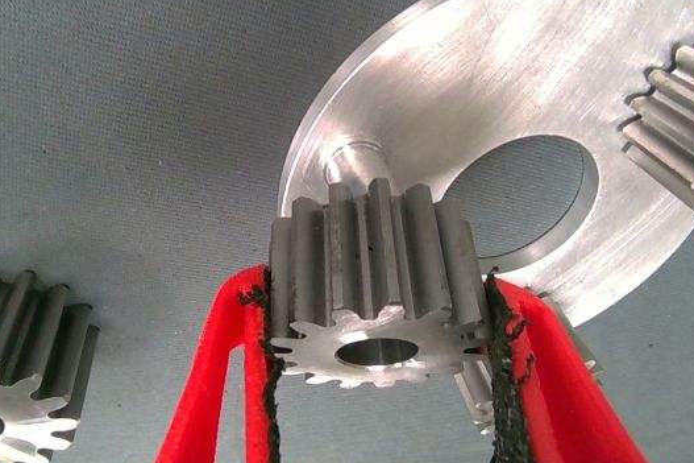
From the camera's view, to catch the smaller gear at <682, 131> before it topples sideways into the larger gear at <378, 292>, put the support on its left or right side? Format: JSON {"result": "left"}
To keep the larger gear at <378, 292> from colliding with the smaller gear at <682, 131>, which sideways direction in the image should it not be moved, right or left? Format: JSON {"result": "right"}
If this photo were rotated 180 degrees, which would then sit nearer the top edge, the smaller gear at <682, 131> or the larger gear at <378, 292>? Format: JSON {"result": "the larger gear"}
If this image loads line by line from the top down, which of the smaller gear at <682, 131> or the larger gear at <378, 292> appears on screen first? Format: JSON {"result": "the smaller gear"}
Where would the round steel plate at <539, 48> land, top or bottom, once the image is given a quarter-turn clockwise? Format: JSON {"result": "bottom"}
